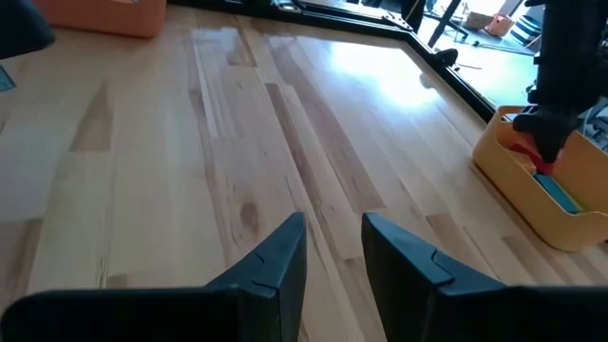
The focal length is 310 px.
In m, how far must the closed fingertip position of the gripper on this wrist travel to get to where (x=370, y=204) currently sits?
0.239

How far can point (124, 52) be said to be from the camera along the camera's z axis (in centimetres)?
39.6

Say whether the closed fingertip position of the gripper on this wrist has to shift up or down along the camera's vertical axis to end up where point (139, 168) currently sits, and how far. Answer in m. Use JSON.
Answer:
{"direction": "up", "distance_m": 0.022}

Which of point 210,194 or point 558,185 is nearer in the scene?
point 210,194

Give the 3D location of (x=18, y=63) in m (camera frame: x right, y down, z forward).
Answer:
(-0.314, -0.117, 0.331)

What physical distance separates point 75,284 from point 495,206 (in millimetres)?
450

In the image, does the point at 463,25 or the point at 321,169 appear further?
the point at 463,25

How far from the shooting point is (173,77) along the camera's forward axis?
0.392 metres

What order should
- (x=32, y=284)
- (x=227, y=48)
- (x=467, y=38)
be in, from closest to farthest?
1. (x=32, y=284)
2. (x=227, y=48)
3. (x=467, y=38)

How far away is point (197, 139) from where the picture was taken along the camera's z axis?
331mm

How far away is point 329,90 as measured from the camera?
18.93 inches

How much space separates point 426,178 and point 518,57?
15.513 ft

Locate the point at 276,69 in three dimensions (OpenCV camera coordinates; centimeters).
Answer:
(-5.2, -15.7, 47.8)

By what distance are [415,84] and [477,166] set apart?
0.704 feet

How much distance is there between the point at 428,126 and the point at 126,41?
45.7 cm

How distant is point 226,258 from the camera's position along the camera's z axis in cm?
25.2

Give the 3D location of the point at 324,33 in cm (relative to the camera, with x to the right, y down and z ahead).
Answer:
(2.8, -28.1, 62.8)

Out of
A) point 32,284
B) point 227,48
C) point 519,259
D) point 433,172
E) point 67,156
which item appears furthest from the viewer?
point 227,48

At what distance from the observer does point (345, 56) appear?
583 mm

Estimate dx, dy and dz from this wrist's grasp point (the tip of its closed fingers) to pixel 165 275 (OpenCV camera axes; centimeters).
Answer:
(-11.8, 5.9, 12.0)

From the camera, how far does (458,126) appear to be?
52.9 cm

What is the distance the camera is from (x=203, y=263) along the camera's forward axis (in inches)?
9.61

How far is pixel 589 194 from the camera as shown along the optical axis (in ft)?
1.339

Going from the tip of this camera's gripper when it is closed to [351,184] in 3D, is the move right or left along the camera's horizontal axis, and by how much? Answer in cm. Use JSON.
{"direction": "right", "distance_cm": 3.5}

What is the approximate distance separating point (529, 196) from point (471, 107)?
264 millimetres

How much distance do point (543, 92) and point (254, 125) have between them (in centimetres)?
36.1
